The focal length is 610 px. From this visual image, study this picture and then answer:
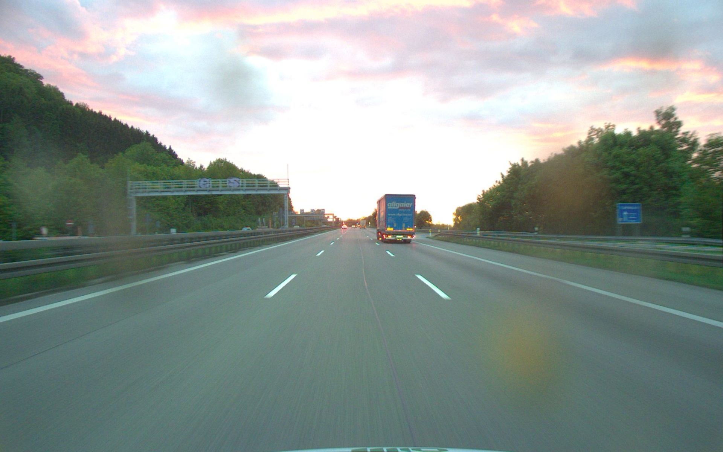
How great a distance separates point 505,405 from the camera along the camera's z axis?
5.22m

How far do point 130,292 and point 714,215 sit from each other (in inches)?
1988

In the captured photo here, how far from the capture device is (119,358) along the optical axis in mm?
7058

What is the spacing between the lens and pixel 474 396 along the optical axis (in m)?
5.56

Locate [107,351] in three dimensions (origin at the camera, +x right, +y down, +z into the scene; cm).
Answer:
(-313, 148, 733)

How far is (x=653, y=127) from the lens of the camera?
61575 millimetres

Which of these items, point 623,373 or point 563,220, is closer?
point 623,373

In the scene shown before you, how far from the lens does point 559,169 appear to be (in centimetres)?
6858

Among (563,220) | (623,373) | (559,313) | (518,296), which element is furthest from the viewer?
(563,220)

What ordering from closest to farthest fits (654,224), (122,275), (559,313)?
(559,313), (122,275), (654,224)

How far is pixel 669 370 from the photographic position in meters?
6.59

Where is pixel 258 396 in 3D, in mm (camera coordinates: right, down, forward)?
(-982, 1500, 5511)

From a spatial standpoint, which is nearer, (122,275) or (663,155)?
(122,275)

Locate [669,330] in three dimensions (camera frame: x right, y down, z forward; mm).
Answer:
(4515, 1533, 9079)

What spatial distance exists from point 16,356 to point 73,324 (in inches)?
94.6

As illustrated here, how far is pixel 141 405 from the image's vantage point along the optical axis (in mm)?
5186

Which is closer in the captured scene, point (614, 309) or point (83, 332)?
point (83, 332)

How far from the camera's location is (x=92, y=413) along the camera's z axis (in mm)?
4952

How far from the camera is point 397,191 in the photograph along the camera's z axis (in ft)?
167

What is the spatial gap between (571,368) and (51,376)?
17.7 ft

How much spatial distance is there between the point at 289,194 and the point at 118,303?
214 feet

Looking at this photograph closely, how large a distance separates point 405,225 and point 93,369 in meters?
44.8

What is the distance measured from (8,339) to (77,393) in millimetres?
3386
